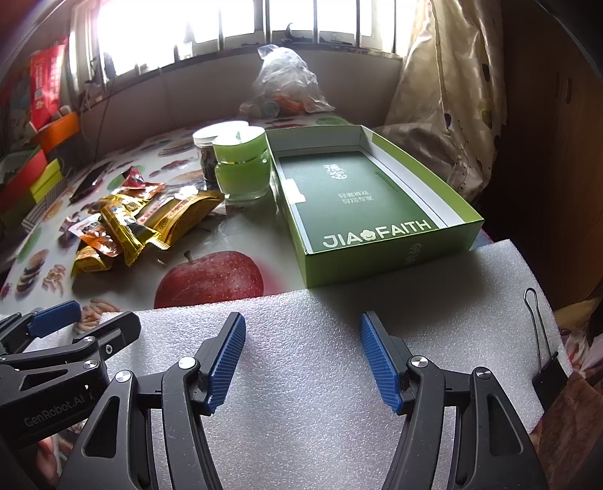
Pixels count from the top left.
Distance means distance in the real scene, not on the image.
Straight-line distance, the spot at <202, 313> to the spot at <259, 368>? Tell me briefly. I'd say 5.2 centimeters.
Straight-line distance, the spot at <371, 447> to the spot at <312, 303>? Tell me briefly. I'd say 8.8 centimeters.
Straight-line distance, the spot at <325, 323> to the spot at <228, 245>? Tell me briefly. I'd say 10.2 centimeters.
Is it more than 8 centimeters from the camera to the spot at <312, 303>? yep
